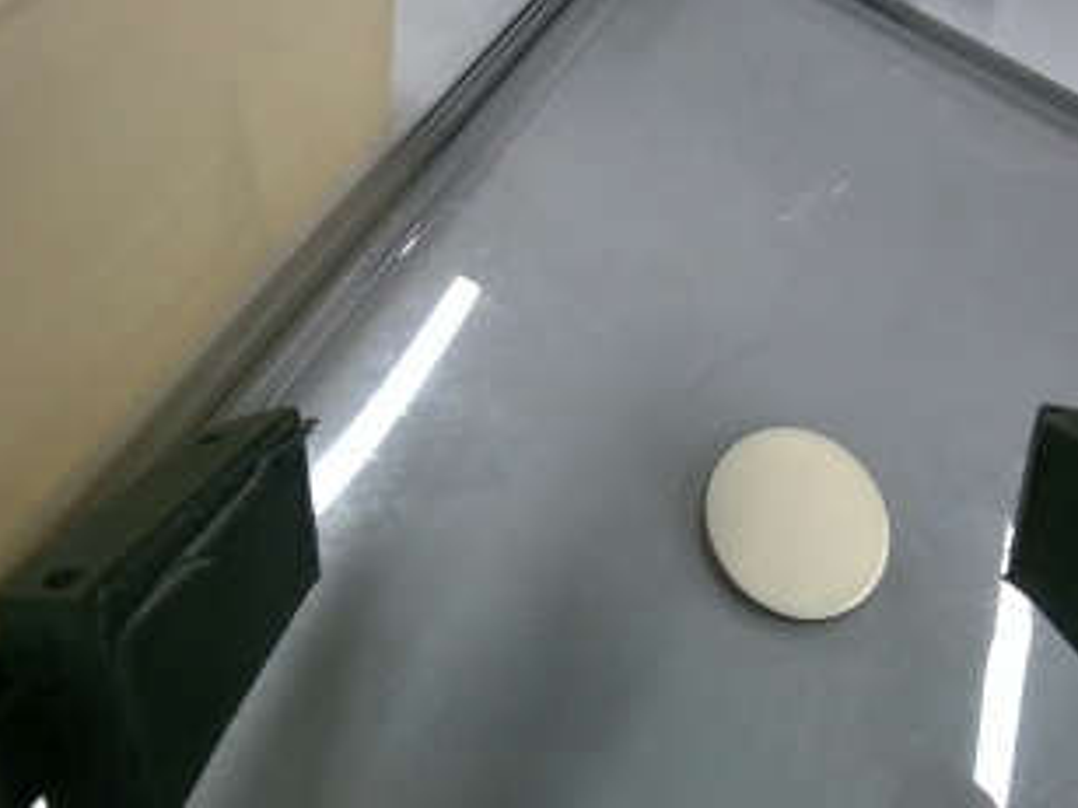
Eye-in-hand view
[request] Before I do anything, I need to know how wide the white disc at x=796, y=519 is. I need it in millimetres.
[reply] roughly 36 millimetres
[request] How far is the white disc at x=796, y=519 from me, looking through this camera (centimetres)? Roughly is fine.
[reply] roughly 14 centimetres
